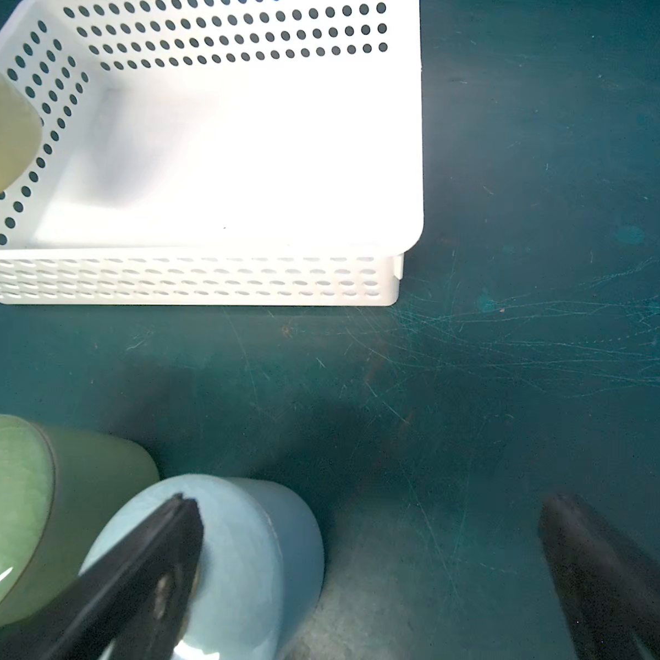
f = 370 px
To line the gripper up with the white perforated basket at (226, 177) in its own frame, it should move 4.9 inches left and 1.7 inches up.
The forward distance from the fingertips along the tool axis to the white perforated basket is 11.2 inches.
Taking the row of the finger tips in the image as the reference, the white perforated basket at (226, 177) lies above it.
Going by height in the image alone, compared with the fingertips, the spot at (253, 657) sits lower.
